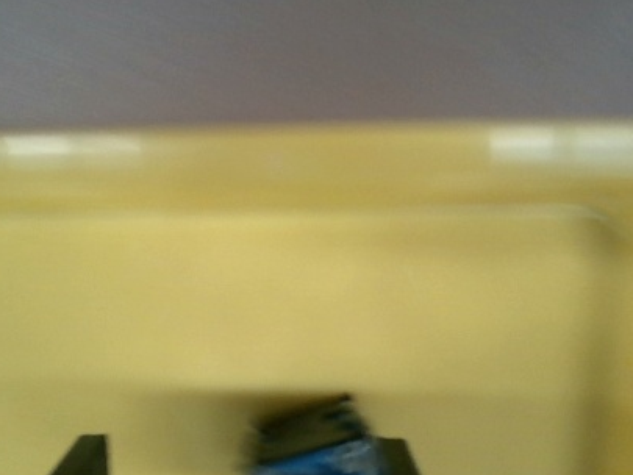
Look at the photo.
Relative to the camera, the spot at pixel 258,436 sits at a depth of 7 inches.
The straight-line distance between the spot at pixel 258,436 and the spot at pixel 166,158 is 4 inches.
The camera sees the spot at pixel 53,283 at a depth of 7 inches.
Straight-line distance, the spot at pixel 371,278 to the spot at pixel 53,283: 4 inches.
